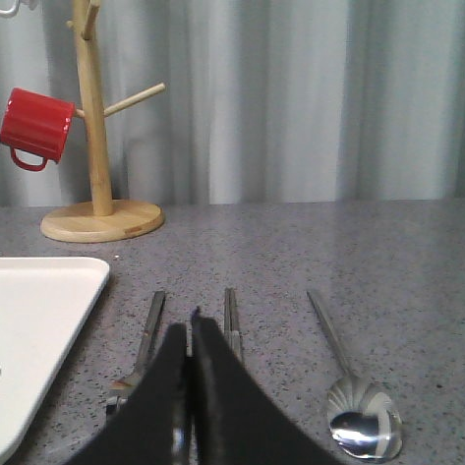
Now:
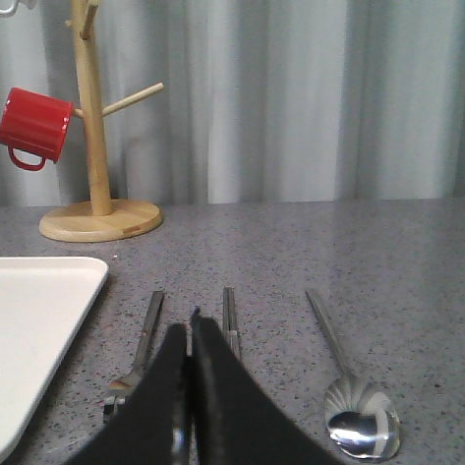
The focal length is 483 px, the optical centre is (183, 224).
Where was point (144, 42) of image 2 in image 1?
[145, 43]
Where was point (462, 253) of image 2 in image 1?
[463, 253]
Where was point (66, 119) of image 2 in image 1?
[67, 119]
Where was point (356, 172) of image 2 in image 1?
[357, 173]
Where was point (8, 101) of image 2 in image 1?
[9, 102]
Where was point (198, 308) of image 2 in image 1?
[198, 308]
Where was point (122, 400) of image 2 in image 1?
[124, 400]
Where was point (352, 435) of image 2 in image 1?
[354, 435]
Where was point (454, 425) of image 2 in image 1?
[456, 425]
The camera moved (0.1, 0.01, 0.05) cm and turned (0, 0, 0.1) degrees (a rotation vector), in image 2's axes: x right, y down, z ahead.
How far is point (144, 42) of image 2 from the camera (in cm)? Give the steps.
Same point in image 1: (145, 43)
Lens distortion: small
Without the rotation = (145, 43) rotated by (0, 0, -0.1) degrees = (145, 43)
Shift in x = 145 - 144 = 1 px, too small to triangulate
Estimated depth ≈ 62.1 cm
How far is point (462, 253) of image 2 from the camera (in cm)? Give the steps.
Same point in image 1: (463, 253)
Lens distortion: small
Without the rotation = (463, 253) rotated by (0, 0, -0.1) degrees = (463, 253)
Shift in x = 463 - 462 = 1 px, too small to triangulate
Estimated depth ≈ 47.7 cm
